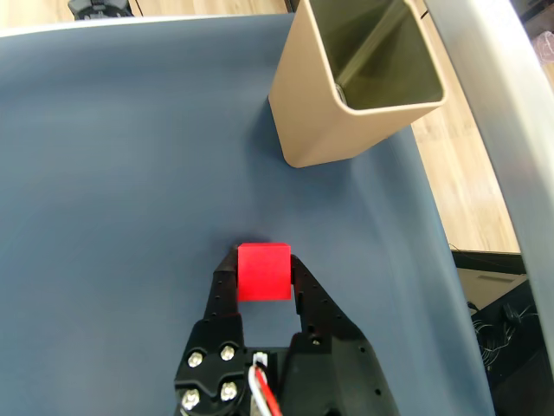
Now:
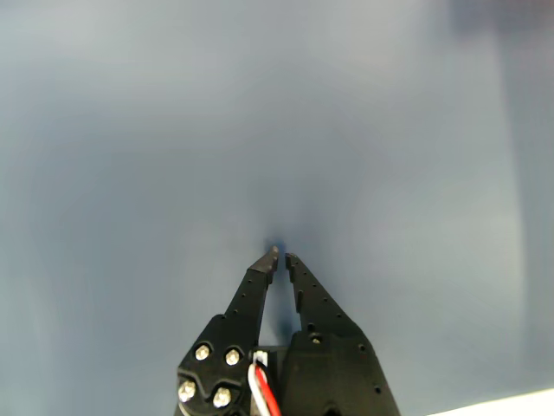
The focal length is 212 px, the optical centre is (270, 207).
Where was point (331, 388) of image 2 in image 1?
on the gripper
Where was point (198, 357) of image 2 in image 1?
on the gripper
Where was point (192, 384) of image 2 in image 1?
on the gripper
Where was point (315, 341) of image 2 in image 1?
on the gripper
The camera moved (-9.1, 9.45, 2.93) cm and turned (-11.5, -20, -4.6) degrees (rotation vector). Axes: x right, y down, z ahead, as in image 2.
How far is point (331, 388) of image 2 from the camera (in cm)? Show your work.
Match in image 1: it moves with the camera, so can't triangulate
Depth ≈ 6.5 cm
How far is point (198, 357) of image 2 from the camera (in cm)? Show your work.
Match in image 1: it moves with the camera, so can't triangulate
Depth ≈ 7.6 cm
